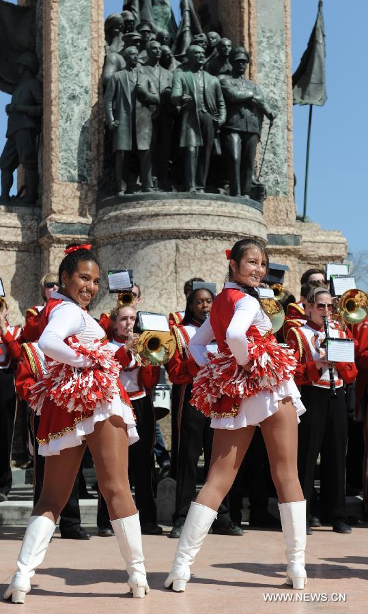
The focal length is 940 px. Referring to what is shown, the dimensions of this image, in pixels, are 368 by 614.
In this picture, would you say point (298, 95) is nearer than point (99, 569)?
No

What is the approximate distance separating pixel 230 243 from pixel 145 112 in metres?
1.93

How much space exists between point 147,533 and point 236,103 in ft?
22.1

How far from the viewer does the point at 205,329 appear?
524 cm

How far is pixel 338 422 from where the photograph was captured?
693 centimetres

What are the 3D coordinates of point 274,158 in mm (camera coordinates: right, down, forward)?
(1256, -2054, 13008)

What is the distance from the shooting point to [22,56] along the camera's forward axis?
41.9ft

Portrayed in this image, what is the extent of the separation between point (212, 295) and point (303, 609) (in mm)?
3275

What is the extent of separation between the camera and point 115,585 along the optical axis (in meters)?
4.93

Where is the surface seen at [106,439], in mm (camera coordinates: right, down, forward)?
(-383, 660, 4672)

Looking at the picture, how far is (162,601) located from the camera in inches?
177

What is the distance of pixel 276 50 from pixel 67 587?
386 inches

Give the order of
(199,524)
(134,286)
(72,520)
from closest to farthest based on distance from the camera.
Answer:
(199,524), (72,520), (134,286)

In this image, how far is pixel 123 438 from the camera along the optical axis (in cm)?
473

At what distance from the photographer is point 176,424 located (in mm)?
7305

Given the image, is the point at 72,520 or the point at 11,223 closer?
the point at 72,520

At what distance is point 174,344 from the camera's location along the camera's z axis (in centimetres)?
657

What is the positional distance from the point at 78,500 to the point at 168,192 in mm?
5396

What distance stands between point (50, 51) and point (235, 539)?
774 cm

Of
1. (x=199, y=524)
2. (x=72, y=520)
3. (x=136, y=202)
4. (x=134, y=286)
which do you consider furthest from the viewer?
(x=136, y=202)

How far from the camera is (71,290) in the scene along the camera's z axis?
487 cm

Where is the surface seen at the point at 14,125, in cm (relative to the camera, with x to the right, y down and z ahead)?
(-226, -242, 1257)
